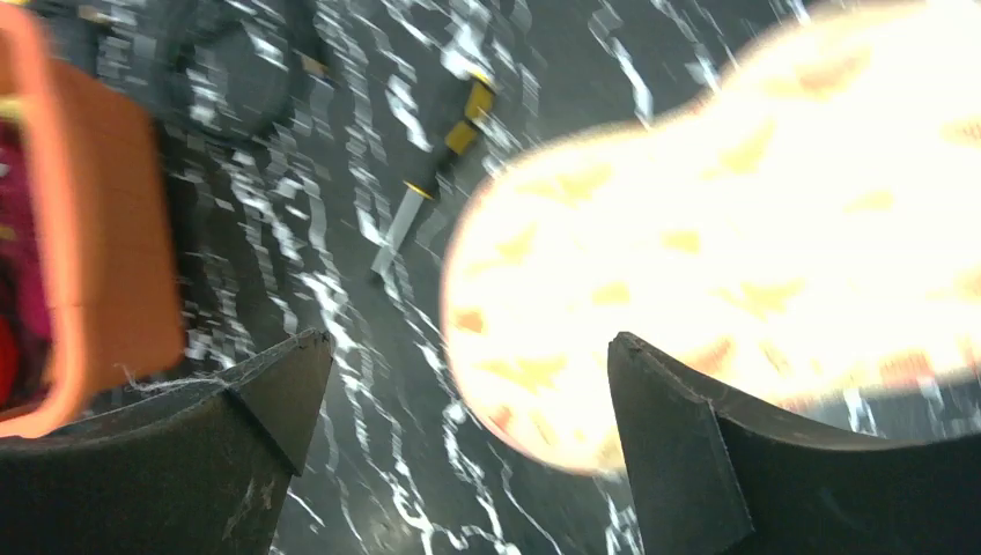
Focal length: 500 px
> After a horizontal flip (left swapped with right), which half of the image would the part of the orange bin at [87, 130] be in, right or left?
right
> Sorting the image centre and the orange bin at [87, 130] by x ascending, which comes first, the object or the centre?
the object
